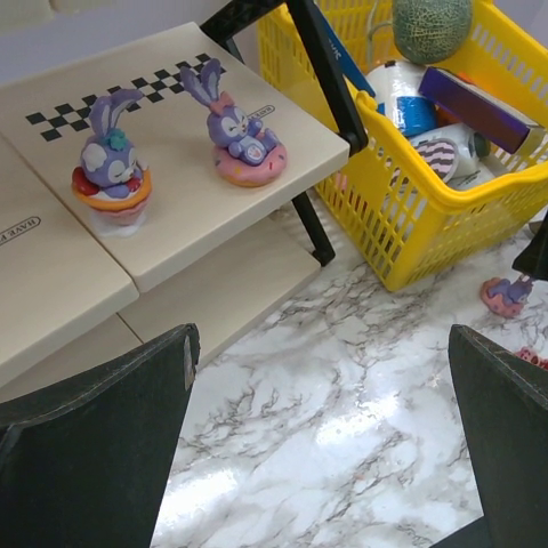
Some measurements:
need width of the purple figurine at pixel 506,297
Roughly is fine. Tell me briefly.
Just about 6 cm.
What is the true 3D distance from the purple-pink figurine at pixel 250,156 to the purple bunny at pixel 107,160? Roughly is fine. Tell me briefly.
It comes to 11 cm.
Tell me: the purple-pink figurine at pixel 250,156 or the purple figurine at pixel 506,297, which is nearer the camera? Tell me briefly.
I'd say the purple-pink figurine.
